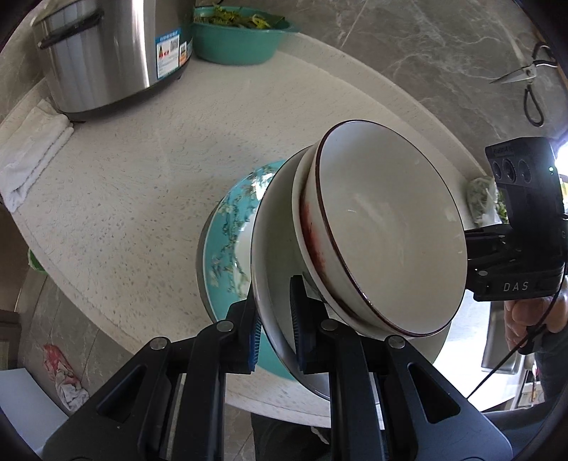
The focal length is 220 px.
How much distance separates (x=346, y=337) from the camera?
7.1 centimetres

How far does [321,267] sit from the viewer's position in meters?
0.089

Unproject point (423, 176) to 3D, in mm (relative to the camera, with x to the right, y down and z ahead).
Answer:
(105, -45, 133)

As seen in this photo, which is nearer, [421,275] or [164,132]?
[421,275]

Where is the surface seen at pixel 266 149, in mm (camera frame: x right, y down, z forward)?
(-17, -111, 262)

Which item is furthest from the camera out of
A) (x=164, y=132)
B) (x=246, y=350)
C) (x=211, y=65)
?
(x=211, y=65)

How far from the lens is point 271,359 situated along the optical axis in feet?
0.520

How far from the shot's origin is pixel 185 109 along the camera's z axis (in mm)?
254

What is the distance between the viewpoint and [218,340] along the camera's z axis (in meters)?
0.070

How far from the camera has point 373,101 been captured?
1.388ft

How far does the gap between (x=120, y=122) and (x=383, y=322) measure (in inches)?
14.20

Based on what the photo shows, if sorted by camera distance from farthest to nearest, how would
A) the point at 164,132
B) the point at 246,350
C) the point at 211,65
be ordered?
the point at 211,65 > the point at 164,132 > the point at 246,350

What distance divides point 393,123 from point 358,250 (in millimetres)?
437

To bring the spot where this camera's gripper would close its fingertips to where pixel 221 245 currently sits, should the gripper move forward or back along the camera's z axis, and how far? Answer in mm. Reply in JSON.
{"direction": "forward", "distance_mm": 56}

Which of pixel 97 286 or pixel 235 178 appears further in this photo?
pixel 235 178

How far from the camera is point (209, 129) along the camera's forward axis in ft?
0.822

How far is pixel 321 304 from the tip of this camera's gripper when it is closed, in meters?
0.043

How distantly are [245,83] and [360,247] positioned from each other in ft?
1.106

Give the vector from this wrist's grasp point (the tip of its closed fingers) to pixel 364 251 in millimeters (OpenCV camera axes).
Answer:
(57, -25, 10)

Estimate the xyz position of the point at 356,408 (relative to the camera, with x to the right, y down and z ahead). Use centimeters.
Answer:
(2.0, 4.5, 4.3)

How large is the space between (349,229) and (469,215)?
0.510 metres

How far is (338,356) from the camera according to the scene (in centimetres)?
6.3

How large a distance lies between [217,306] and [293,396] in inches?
4.57

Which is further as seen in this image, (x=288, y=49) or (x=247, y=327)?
(x=288, y=49)

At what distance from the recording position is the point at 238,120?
0.269m

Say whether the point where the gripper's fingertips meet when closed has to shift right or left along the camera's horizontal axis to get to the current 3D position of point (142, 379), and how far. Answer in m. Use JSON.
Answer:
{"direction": "left", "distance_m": 0.046}

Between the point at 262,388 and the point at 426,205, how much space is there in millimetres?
208
